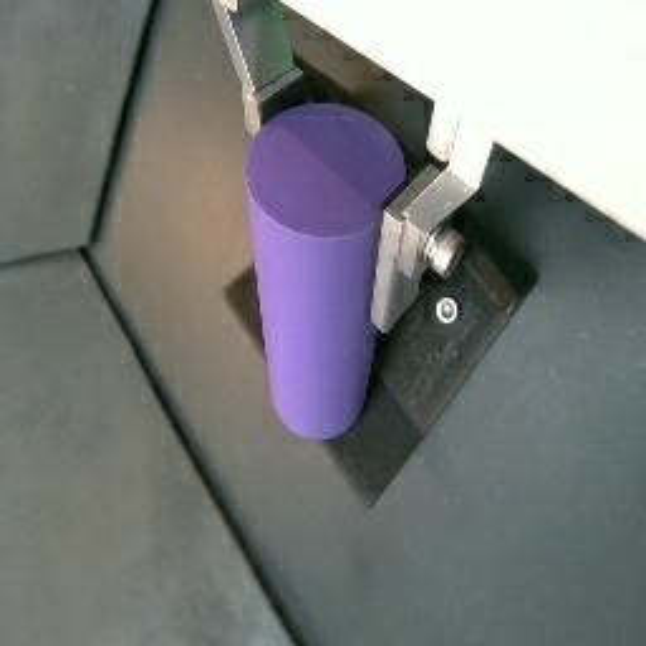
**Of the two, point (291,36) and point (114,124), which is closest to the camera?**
Point (291,36)

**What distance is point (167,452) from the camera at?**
30.4 cm

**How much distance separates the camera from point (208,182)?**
27.6 cm

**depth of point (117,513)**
28.9 cm

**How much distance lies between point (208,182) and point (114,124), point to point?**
10.5 cm

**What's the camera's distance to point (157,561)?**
27.7 cm

